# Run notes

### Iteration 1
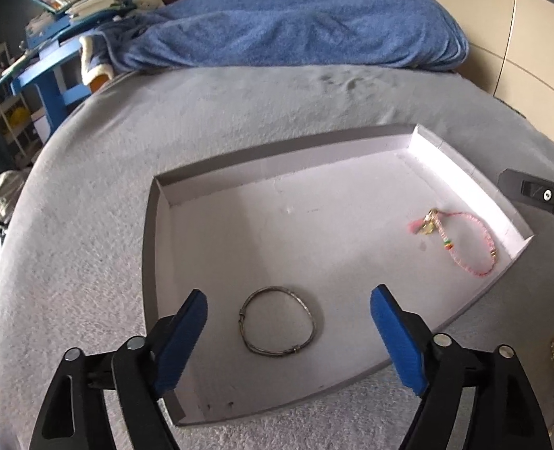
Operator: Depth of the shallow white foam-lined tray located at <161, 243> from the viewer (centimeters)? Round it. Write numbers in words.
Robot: seventeen centimetres
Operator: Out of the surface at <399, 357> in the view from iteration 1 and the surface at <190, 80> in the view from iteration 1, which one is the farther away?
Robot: the surface at <190, 80> in the view from iteration 1
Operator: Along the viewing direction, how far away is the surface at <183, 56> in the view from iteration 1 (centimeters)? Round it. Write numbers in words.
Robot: fifty-nine centimetres

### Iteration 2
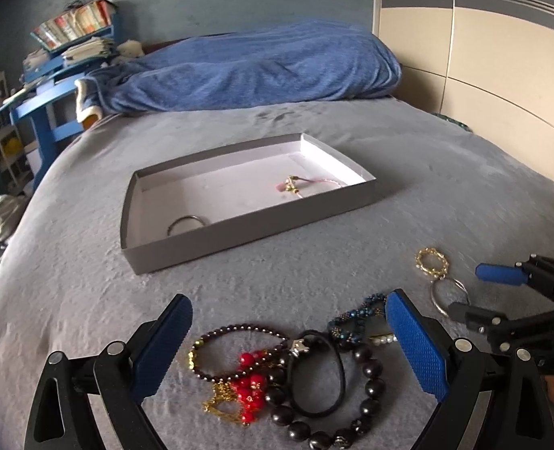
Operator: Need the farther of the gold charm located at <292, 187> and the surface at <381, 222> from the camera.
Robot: the gold charm located at <292, 187>
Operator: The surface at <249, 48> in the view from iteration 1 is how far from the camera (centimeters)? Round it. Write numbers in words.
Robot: sixty centimetres
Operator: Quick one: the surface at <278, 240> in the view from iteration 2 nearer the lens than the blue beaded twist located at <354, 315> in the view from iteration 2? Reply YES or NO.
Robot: NO
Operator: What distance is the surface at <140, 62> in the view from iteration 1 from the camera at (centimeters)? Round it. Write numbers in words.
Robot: fifty-five centimetres
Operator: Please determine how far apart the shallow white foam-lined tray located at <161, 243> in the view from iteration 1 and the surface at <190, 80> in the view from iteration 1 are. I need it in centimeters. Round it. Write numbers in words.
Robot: fifty-two centimetres
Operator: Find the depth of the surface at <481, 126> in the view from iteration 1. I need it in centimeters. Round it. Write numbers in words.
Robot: thirty-five centimetres
